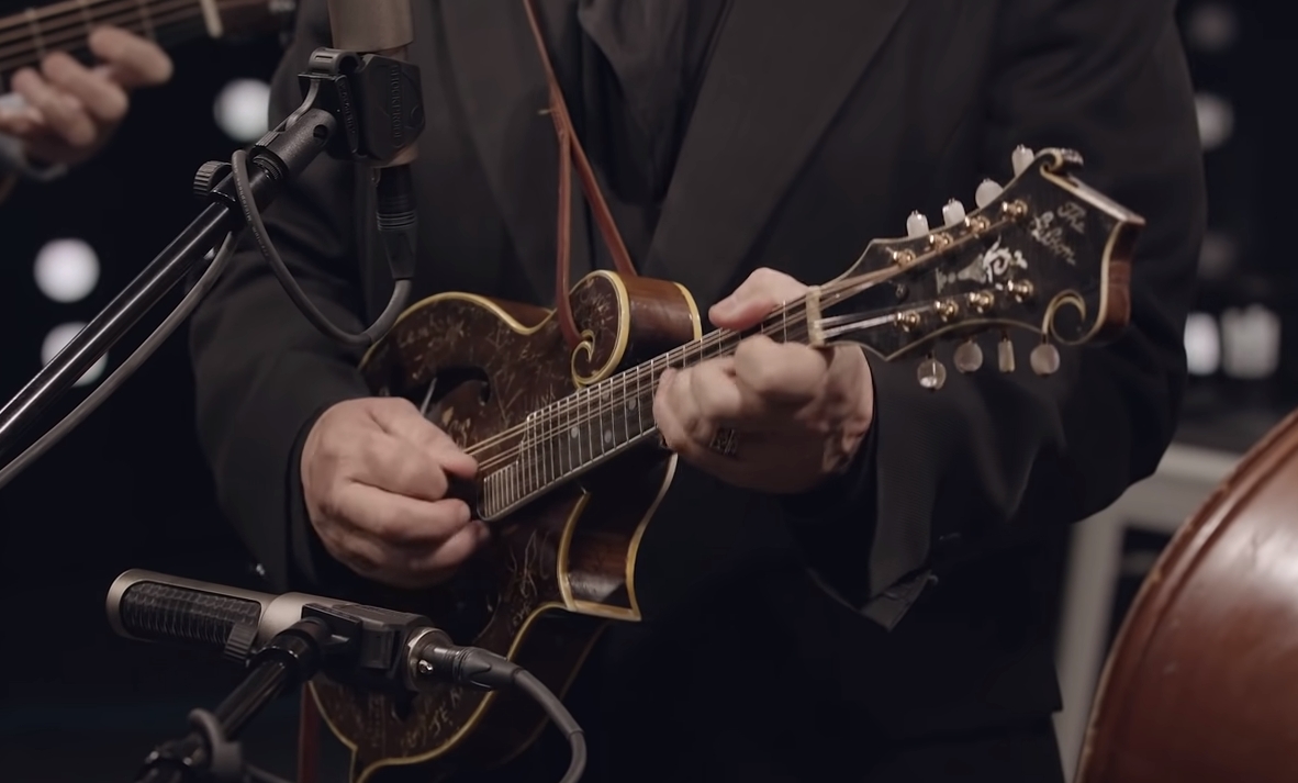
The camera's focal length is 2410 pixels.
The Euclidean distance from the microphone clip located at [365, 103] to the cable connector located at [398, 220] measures 0.09 metres.
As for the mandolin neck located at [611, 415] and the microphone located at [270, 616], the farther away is the mandolin neck.
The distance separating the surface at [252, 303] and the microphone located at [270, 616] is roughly 0.51 metres.
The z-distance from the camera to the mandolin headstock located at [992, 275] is 1.24 metres.
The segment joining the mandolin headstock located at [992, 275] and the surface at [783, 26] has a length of 0.32 metres.
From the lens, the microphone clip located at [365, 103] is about 1.32 metres away.
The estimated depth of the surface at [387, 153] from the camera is 1.34 metres.
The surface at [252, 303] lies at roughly 1.71 metres from the camera.
